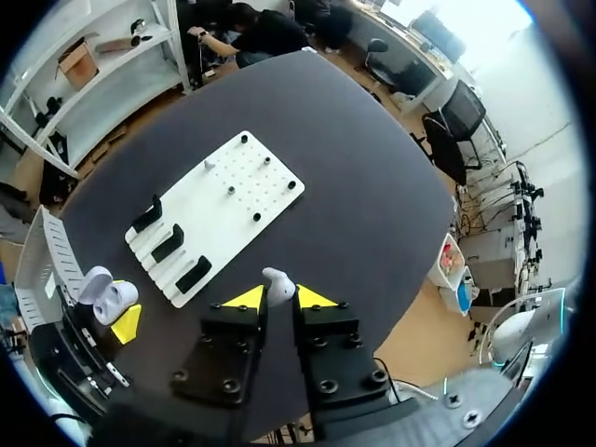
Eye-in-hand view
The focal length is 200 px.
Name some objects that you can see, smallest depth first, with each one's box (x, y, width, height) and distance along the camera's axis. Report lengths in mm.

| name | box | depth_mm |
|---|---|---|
| black plastic clip | [176, 256, 36, 37] | 246 |
| black plastic clip | [151, 224, 33, 39] | 259 |
| black plastic clip | [132, 195, 31, 38] | 259 |
| white pegboard | [125, 131, 180, 176] | 307 |

